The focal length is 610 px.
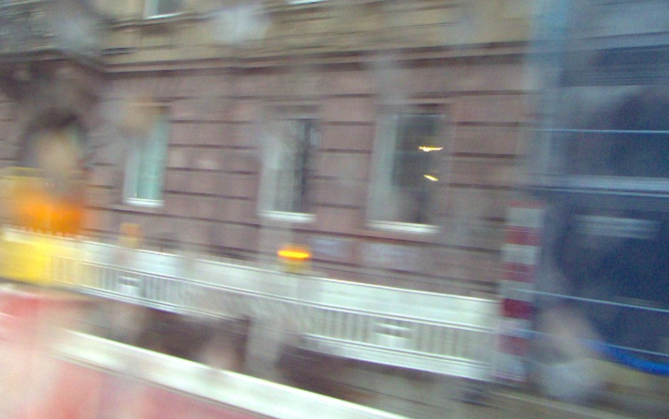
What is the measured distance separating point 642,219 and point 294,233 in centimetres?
506

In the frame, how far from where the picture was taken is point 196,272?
8541mm

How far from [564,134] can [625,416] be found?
3023 millimetres

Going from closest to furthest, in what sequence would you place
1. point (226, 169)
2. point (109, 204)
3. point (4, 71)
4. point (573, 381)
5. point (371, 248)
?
point (573, 381), point (371, 248), point (226, 169), point (109, 204), point (4, 71)

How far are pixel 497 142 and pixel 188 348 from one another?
5103 millimetres

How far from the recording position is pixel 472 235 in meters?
8.91

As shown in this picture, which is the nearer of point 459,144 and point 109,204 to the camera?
point 459,144

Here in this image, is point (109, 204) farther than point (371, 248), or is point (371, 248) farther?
point (109, 204)

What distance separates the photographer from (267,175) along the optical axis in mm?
10796

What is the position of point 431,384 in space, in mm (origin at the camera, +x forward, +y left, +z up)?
(7207, -1139, -1989)

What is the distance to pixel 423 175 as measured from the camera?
15.2m

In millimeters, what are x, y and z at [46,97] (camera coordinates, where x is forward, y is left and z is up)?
(12906, 6223, 2317)

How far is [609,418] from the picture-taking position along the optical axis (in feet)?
21.6

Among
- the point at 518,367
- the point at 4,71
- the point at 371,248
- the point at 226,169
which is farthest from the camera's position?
the point at 4,71

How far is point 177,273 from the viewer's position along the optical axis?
28.6 ft

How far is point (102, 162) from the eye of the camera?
1224 cm

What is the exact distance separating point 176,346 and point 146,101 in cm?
688

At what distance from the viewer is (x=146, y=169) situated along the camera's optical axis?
492 inches

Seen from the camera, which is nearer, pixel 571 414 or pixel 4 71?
pixel 571 414

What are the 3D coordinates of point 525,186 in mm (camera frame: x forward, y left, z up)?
(8724, -2614, 290)

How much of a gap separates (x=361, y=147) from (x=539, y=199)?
3.13m

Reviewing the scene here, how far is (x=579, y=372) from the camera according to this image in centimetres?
851

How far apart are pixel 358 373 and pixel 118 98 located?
794cm
